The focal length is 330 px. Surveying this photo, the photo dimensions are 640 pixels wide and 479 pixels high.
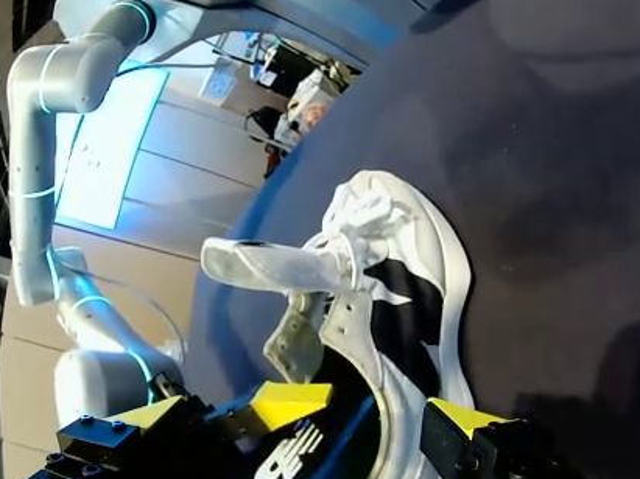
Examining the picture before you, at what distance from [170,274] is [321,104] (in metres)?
1.612

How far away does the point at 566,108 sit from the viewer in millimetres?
185

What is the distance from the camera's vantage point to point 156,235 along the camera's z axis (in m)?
2.104

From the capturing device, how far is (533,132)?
0.209 meters

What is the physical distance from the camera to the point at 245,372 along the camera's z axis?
0.519 m

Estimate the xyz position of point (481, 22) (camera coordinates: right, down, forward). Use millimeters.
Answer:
(181, -250, 277)

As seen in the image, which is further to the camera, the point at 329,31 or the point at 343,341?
the point at 329,31

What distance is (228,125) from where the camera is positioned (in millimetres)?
2840

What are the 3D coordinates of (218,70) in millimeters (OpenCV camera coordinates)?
(-880, -1549, 2595)

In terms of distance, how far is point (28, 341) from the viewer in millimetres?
1443

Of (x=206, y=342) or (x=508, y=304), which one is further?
(x=206, y=342)

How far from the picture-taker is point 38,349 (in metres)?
1.470

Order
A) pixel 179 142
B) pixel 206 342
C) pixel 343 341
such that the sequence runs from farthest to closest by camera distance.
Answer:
pixel 179 142 > pixel 206 342 > pixel 343 341

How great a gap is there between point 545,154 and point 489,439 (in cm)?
21.4

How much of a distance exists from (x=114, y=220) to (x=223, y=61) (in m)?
1.709

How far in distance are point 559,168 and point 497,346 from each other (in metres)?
0.133

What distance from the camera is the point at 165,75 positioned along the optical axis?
1774mm

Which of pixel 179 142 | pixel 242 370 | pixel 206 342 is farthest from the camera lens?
pixel 179 142

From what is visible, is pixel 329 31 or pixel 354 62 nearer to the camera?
pixel 329 31

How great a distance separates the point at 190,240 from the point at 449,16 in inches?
87.58

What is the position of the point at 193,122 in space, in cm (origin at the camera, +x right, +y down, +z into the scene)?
(-109.1, -106.6, 263.6)

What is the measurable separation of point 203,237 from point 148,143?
0.941 metres

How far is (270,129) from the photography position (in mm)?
2734
